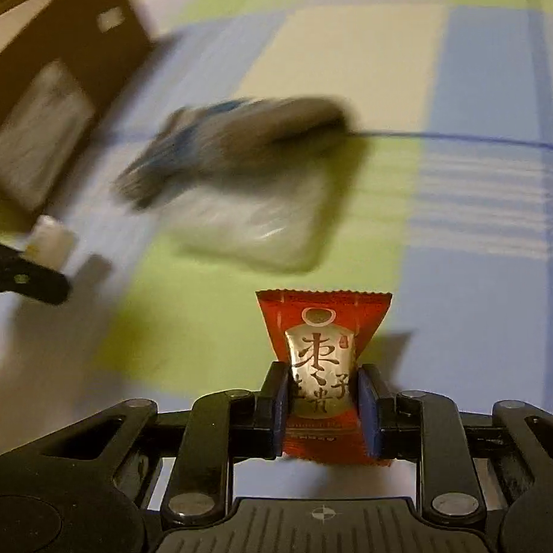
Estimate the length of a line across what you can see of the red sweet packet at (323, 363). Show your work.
Actual size ~ 5.5 cm
Edge pixels: (322, 463), (324, 291)
Size in pixels = sqrt((324 - 322)**2 + (463 - 291)**2) = 172 px
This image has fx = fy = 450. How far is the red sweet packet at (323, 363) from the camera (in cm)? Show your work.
Distance = focal length * actual size / size in pixels = 450 * 5.5 / 172 = 14.4 cm
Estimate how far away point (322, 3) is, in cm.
36.8
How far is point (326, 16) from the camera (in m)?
0.352
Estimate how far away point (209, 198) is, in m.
0.227
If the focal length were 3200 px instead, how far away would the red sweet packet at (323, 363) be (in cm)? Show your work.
Distance = focal length * actual size / size in pixels = 3200 * 5.5 / 172 = 102.3 cm
